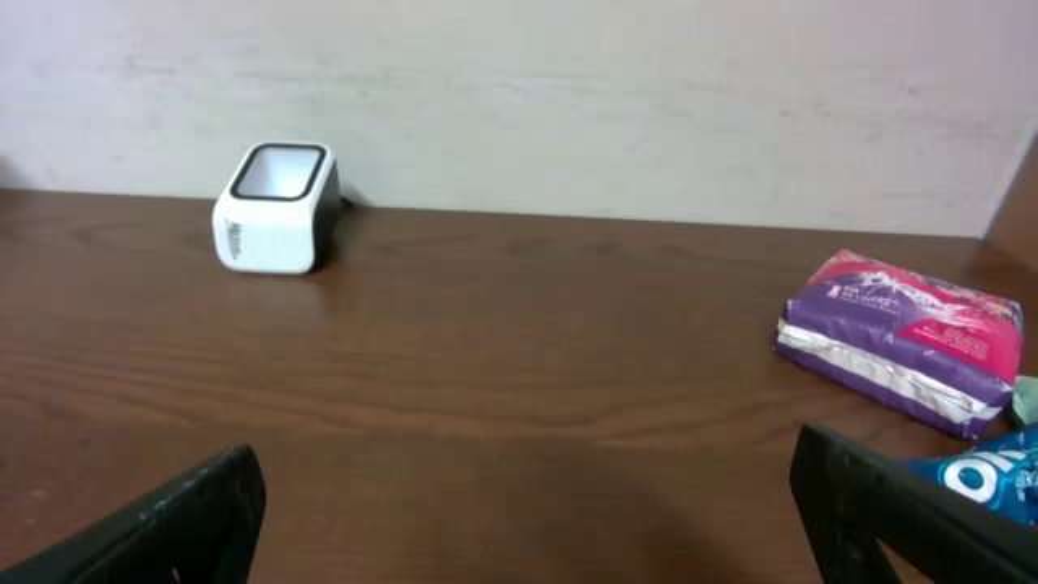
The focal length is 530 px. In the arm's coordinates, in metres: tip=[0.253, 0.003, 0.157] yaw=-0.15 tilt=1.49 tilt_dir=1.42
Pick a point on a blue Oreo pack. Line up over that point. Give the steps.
Blue Oreo pack: pixel (993, 472)
Spot straight below the gripper: below the image
Offset right in the image ≈ 0.251 m
Offset up in the image ≈ 0.126 m
Image right, in the arm's axes = (cos(yaw), sin(yaw)) = (cos(-0.15), sin(-0.15)) = (0.989, -0.149)
Image up, in the arm's axes = (-sin(yaw), cos(yaw)) = (0.149, 0.989)
Move = offset right × image right + offset up × image up = 0.251 × (0.989, -0.149) + 0.126 × (0.149, 0.989) = (0.267, 0.087) m
New position = tip + move = (0.253, 0.003) + (0.267, 0.087) = (0.520, 0.090) m
Length of the move = √(0.267² + 0.087²) = 0.281 m
Lined up already (within 0.02 m)? 0.281 ≥ 0.02, so no
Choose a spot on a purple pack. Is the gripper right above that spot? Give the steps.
Purple pack: pixel (913, 338)
Spot straight below the gripper: below the image
Offset right in the image ≈ 0.262 m
Offset up in the image ≈ 0.217 m
Image right, in the arm's axes = (cos(yaw), sin(yaw)) = (cos(-0.15), sin(-0.15)) = (0.989, -0.149)
Image up, in the arm's axes = (-sin(yaw), cos(yaw)) = (0.149, 0.989)
Move = offset right × image right + offset up × image up = 0.262 × (0.989, -0.149) + 0.217 × (0.149, 0.989) = (0.291, 0.176) m
New position = tip + move = (0.253, 0.003) + (0.291, 0.176) = (0.544, 0.179) m
Length of the move = √(0.291² + 0.176²) = 0.340 m
Lined up (within 0.02 m)? 0.340 ≥ 0.02, so no
